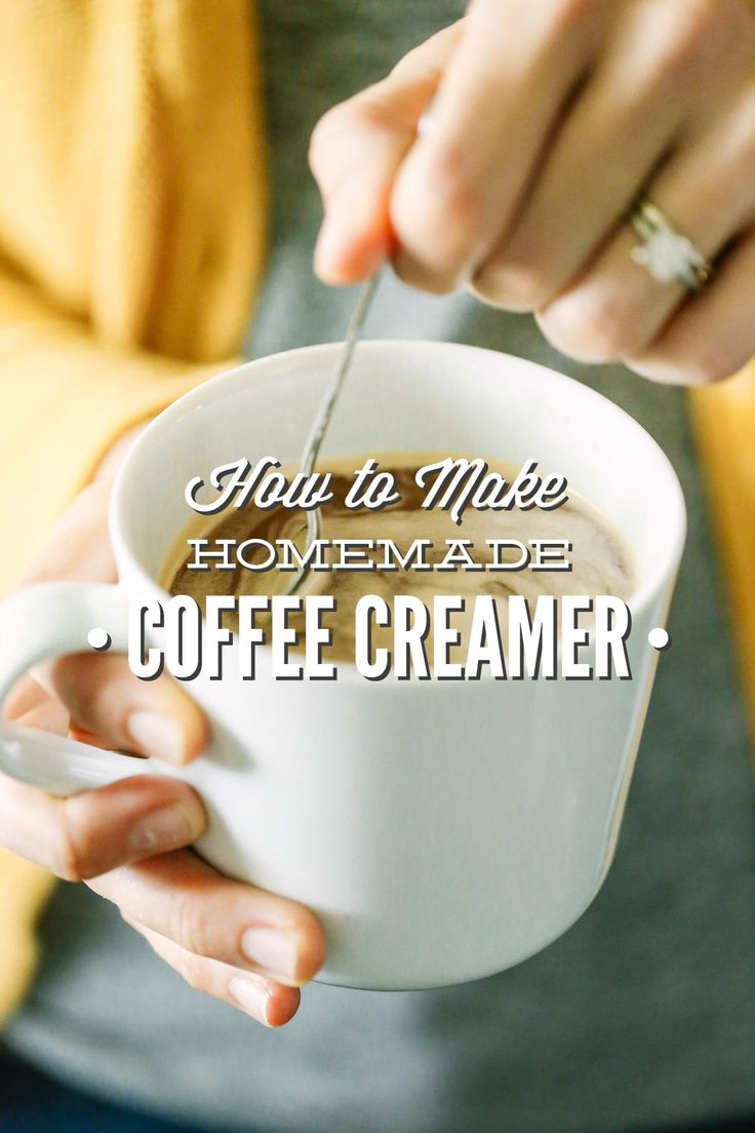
the ring with gemstone at <667, 248> z-depth: 10.3 in.
the metal spoon depth (from camera): 10.9 in.
straight-line distance the metal spoon at <327, 416> to the ring with gemstone at <667, 248>: 2.4 in.
nearest to cam (the spot at pixel <182, 506>|the spot at pixel <247, 708>): The spot at pixel <247, 708>.
the spot at pixel <504, 923> camera distance: 11.1 in.
